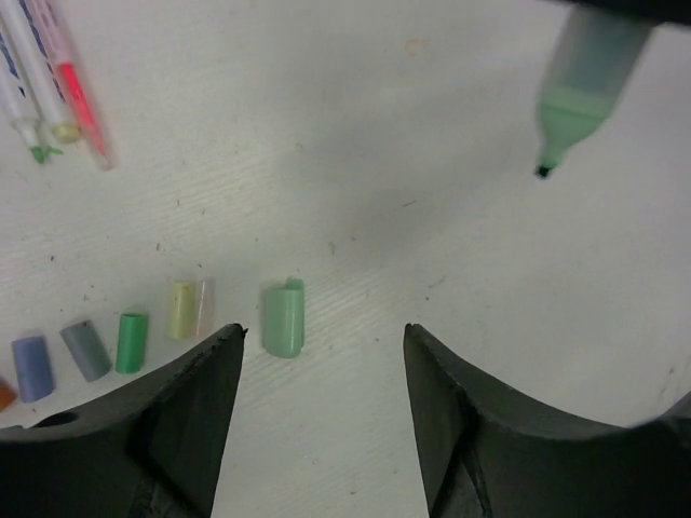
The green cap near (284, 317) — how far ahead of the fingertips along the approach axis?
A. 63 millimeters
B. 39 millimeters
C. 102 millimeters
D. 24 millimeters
A
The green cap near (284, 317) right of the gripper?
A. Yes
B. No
B
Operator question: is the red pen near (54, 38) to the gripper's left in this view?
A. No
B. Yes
B
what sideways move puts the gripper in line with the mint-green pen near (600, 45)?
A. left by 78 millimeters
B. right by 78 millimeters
B
